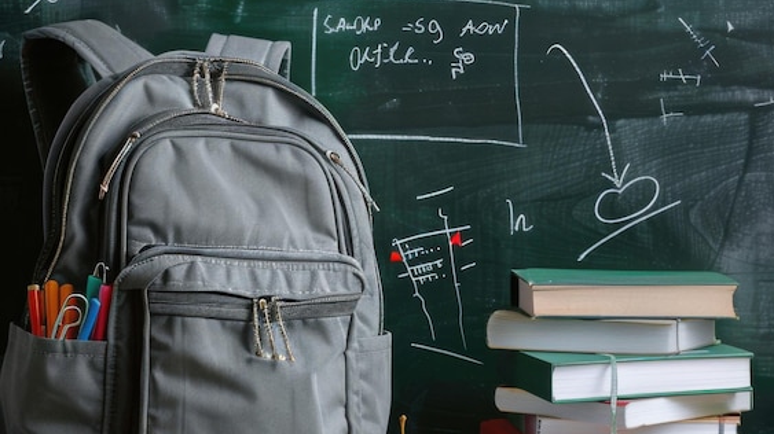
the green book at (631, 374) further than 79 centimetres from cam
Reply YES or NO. YES
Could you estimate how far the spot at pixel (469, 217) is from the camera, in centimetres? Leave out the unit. 161.0
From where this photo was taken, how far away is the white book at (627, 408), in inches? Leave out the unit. 57.8
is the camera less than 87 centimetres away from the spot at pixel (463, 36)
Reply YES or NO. NO
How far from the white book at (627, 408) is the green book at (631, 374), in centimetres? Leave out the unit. 3.0
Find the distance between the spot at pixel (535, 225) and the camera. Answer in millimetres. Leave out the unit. 1613
